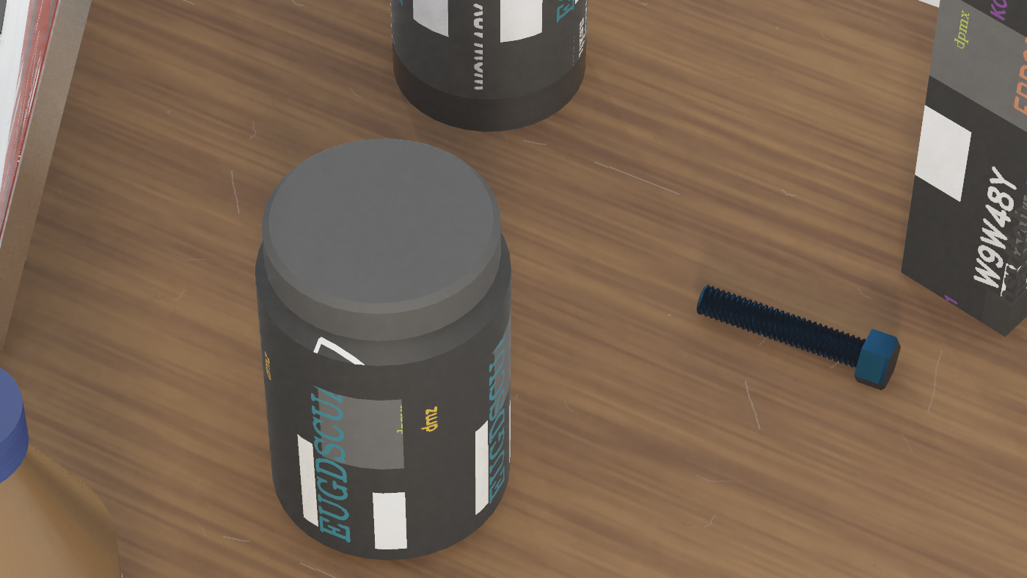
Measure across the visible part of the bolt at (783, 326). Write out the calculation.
Physical size ≈ 6.4 cm
Edges: (699, 297), (895, 365)
Apparent size = √((895 − 699)² + (365 − 297)²) = 207 px
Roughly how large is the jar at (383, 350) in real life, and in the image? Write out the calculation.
Physical size ≈ 12.5 cm
Edges: (383, 138), (383, 559)
Apparent size = 559 − 138 = 421 px
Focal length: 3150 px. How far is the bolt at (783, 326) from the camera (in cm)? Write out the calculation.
Distance from the camera = focal length × physical size / apparent size = 3150 × 6.4 / 207 = 97.4 cm
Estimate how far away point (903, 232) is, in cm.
100.7
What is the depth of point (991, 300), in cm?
97.1
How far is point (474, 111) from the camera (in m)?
1.03
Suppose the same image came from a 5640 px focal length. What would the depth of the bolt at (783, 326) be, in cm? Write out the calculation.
Distance from the camera = focal length × physical size / apparent size = 5640 × 6.4 / 207 = 174.4 cm
